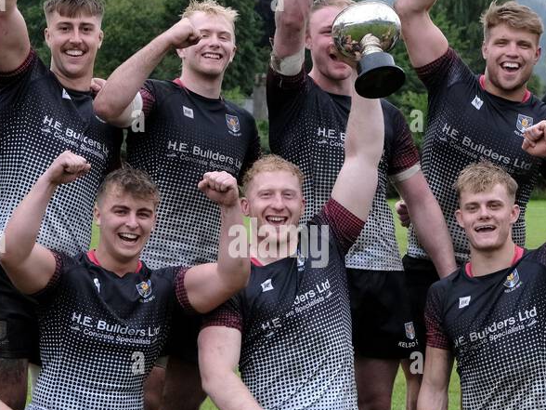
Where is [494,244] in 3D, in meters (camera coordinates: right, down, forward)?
(1.01, 0.18, 5.67)

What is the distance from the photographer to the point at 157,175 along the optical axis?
20.0 feet

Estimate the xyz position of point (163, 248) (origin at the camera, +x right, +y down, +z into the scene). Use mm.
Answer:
(-534, 214, 6087)

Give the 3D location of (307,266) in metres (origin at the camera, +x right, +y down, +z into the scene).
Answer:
(0.16, 0.29, 5.85)

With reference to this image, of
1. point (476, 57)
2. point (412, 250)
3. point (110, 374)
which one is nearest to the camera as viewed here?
point (110, 374)

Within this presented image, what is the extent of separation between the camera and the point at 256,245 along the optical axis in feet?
19.3

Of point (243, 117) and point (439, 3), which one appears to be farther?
point (439, 3)

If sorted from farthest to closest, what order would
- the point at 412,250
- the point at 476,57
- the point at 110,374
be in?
the point at 476,57, the point at 412,250, the point at 110,374

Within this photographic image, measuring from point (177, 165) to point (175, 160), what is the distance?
30 millimetres

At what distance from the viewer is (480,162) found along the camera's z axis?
6167 mm

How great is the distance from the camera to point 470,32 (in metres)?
56.0

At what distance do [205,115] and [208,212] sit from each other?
0.48 m

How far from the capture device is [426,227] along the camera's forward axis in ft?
20.6

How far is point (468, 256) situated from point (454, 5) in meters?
52.4

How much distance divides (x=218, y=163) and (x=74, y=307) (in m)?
1.14

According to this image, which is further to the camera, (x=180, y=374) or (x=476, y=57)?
(x=476, y=57)

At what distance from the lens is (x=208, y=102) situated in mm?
6259

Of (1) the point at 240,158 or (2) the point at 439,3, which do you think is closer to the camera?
(1) the point at 240,158

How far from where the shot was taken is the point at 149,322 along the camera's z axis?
18.2ft

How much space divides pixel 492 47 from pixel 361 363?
5.76 ft

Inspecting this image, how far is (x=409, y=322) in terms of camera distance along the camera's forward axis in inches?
255

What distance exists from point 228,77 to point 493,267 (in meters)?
46.9

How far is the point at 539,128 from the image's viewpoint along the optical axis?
5.22 meters
